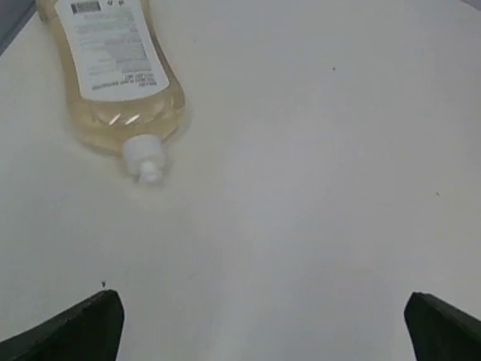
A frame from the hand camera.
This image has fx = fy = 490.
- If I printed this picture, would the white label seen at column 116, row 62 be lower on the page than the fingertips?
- No
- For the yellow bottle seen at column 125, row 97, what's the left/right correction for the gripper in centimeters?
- 11.4 cm left
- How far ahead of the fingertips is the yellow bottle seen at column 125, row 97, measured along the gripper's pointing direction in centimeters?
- 24.6 cm
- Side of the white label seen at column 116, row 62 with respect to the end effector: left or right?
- Left
